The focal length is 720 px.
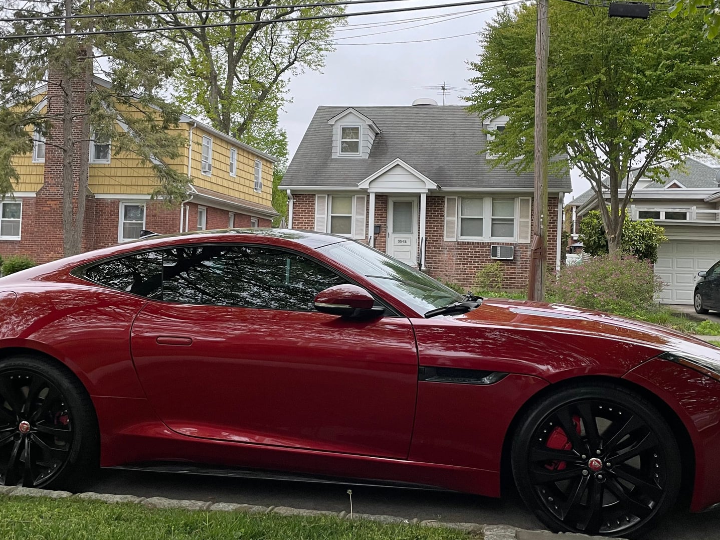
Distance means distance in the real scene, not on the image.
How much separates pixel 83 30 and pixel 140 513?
71.2 ft

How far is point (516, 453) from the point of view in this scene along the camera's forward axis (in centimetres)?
345

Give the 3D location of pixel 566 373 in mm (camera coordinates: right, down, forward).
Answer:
(975, 488, 3382)

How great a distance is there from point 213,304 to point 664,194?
109 ft

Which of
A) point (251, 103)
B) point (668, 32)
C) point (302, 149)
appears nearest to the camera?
point (668, 32)

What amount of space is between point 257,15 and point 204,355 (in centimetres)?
3152

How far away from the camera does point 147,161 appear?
22692mm

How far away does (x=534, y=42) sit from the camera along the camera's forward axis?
18.3m

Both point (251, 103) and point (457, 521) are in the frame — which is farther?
point (251, 103)

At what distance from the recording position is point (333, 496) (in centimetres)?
406

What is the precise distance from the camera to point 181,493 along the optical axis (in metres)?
4.10

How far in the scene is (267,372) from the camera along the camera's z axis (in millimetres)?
3649

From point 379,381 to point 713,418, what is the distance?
5.09 ft

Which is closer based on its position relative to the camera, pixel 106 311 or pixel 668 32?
pixel 106 311

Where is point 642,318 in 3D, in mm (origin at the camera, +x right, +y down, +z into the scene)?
(5487, 941, 13890)

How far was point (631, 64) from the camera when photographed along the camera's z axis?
17018 millimetres

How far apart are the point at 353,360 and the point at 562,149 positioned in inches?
638

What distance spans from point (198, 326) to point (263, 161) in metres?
31.8

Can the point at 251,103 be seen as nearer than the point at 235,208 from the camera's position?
No

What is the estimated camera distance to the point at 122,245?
13.9 ft

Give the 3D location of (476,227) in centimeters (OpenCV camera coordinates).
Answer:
(400, -145, 2444)

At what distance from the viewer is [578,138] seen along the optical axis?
17.7m

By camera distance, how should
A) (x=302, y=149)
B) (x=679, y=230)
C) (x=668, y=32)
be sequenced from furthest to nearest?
(x=302, y=149) → (x=679, y=230) → (x=668, y=32)
